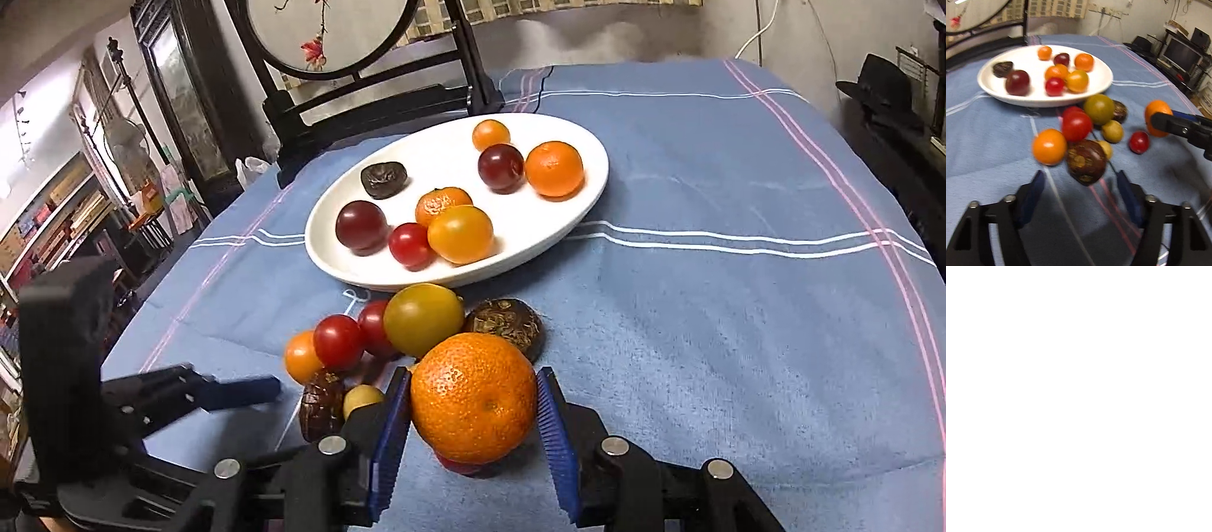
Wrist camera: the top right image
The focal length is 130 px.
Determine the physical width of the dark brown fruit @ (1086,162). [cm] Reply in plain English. roughly 4 centimeters
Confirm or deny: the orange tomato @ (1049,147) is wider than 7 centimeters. Nope.
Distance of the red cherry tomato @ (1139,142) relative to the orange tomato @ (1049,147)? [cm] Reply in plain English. Straight line: 11 centimeters.
